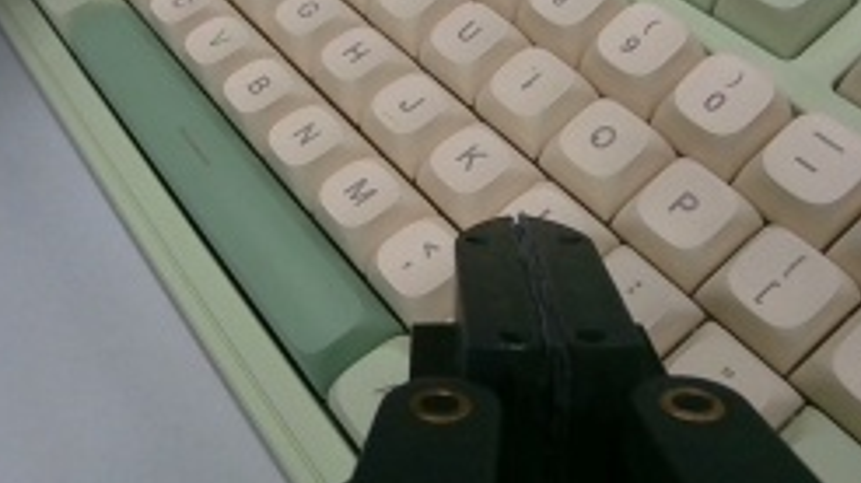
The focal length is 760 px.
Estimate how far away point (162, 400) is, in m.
0.157
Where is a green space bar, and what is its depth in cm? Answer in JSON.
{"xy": [323, 313], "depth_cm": 12.9}
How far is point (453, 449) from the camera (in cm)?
6.3
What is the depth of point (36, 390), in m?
0.164
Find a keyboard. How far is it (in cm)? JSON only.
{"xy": [407, 22], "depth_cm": 15.9}
